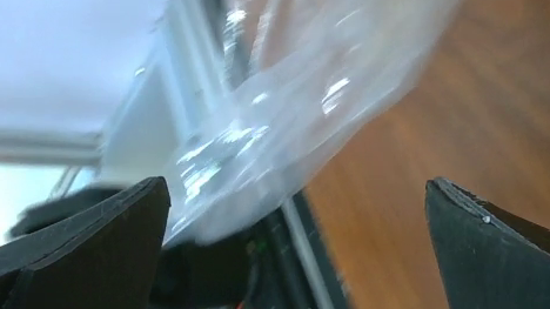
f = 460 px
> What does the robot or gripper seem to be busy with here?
Possibly handling a clear plastic bag
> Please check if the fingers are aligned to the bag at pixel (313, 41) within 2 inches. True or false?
False
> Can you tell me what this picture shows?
A blurry, tilted view shows two dark gripper jaws at the edges, a crinkled clear plastic item in the middle, a brown wood-like surface on the right, and bright and dark shapes on the left.
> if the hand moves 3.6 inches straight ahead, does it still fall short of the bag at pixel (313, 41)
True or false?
True
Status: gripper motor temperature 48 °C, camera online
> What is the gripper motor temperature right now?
48 °C
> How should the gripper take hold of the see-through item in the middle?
Pinch a fold of the thin plastic gently between the two jaws so it doesn't slip or tear.
